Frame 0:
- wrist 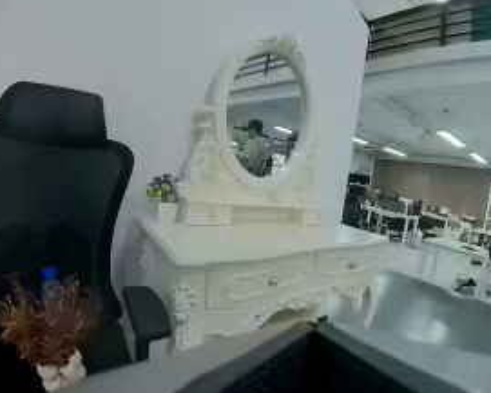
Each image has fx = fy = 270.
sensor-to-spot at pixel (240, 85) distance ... 1.158 m.
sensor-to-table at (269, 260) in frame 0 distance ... 0.765 m.
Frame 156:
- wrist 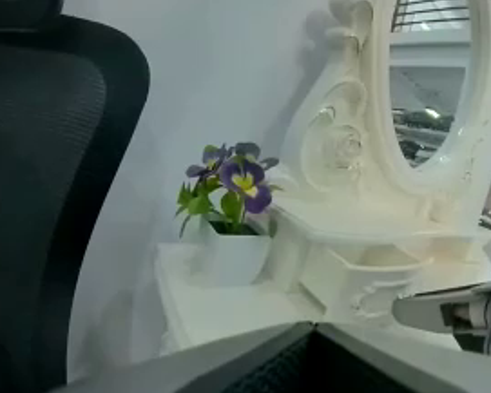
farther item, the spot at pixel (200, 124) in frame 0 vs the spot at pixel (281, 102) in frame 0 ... The spot at pixel (281, 102) in frame 0.
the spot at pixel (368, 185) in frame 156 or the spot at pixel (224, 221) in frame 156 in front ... The spot at pixel (224, 221) in frame 156.
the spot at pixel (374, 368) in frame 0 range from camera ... 0.067 m.
